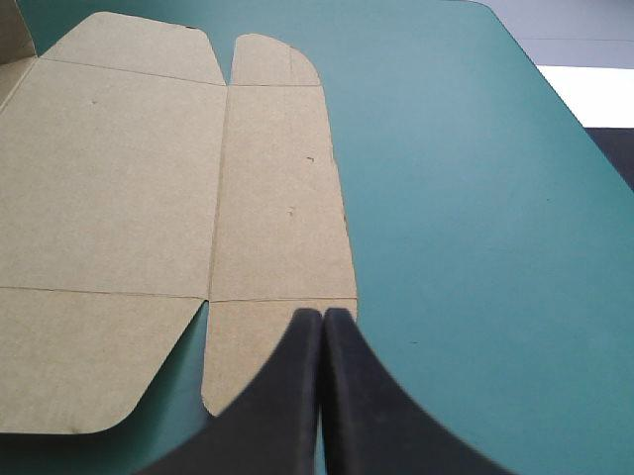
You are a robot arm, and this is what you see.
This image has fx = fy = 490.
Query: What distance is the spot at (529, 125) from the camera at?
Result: The spot at (529, 125) sits about 485 mm away.
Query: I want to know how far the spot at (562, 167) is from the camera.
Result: Looks like 438 mm.
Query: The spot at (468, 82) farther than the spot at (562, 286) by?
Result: 201 mm.
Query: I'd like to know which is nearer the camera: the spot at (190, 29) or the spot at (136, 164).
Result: The spot at (136, 164) is nearer the lens.
